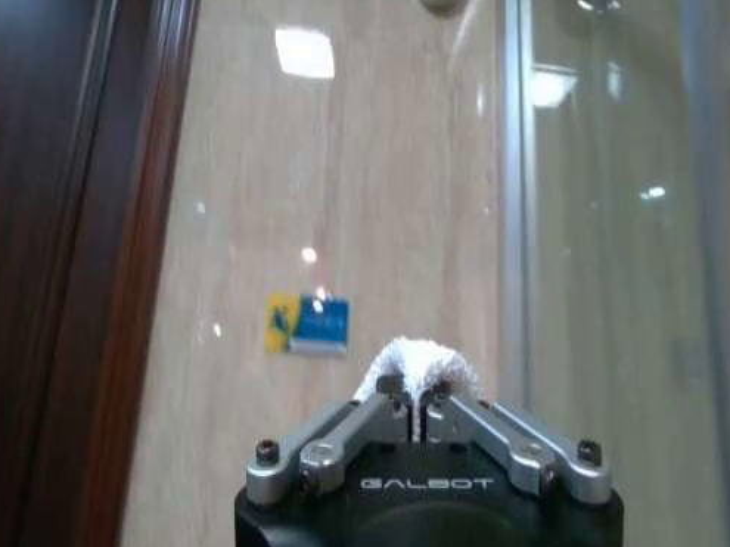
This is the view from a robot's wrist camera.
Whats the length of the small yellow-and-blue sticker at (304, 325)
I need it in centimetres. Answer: about 11.1 centimetres
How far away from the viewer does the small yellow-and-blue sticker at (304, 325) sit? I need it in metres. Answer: about 0.677 metres
